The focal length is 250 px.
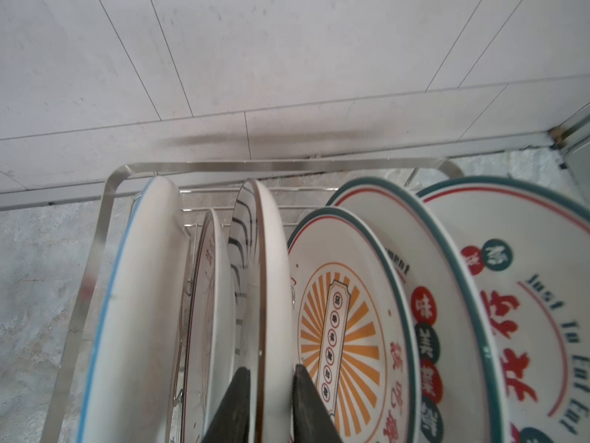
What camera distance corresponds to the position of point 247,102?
283 mm

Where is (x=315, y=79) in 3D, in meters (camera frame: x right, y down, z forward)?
(0.019, -0.139, 0.276)

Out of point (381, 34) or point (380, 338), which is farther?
point (381, 34)

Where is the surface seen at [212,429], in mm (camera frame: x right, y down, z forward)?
(-21, 51, 59)

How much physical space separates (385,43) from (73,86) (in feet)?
0.994

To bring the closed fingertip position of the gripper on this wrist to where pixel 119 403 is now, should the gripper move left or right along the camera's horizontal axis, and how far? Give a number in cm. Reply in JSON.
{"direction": "left", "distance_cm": 4.4}

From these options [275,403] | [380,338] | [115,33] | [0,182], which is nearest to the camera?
[275,403]

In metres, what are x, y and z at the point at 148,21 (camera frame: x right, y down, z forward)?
(-0.119, -0.151, 0.199)

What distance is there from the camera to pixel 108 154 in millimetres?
305

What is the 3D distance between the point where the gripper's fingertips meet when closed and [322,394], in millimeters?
109

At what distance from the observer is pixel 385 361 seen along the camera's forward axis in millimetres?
130

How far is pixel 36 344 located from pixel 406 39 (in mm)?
488

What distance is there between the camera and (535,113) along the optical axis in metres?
0.389

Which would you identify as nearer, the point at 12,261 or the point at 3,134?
the point at 3,134

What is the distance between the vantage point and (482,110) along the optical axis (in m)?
0.364

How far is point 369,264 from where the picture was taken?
144 mm

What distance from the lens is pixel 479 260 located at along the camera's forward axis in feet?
0.570

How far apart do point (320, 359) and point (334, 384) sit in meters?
0.018

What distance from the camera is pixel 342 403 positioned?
0.515ft

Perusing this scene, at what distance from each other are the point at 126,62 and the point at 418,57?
0.284 m

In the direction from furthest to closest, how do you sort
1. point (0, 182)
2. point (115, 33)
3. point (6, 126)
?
point (0, 182), point (6, 126), point (115, 33)

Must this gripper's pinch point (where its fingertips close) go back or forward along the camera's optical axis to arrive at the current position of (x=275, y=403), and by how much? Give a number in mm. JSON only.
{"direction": "back", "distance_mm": 19}

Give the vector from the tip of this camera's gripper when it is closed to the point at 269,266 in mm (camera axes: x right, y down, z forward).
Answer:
(3, -40, 3)

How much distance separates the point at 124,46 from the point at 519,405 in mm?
364

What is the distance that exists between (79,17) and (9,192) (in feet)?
1.001

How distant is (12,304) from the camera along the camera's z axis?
251 millimetres

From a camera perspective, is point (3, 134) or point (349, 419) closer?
point (349, 419)
